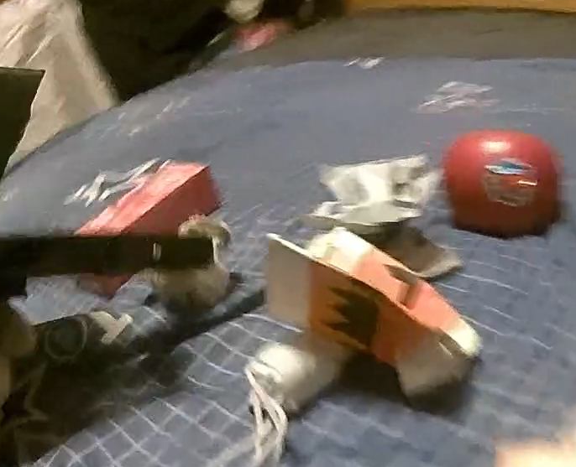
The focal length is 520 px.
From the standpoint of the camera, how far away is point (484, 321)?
0.775ft

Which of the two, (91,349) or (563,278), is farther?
(91,349)

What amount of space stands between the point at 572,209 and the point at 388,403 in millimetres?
207

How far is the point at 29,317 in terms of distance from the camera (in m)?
0.364

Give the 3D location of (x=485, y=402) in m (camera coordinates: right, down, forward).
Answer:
(0.079, 0.068, 0.190)

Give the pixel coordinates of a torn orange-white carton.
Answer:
(369, 304)

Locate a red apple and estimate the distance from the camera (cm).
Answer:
[500, 183], 29.0 cm

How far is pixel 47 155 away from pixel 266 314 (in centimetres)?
78.4

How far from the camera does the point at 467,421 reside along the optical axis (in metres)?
0.184

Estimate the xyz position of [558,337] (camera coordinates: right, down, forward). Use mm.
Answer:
(124, 45, 211)

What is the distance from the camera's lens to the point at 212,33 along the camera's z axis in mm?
1735

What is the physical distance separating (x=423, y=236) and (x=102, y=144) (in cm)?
68.0

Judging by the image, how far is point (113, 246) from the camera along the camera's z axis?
221 millimetres

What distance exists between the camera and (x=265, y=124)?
2.224ft

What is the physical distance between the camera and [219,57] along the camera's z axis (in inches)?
64.41

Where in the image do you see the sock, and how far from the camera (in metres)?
(197, 279), 0.286 metres

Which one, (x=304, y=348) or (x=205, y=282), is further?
(x=205, y=282)

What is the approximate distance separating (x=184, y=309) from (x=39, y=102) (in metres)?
1.331

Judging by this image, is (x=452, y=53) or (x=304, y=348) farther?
(x=452, y=53)

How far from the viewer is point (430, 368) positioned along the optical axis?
180 mm
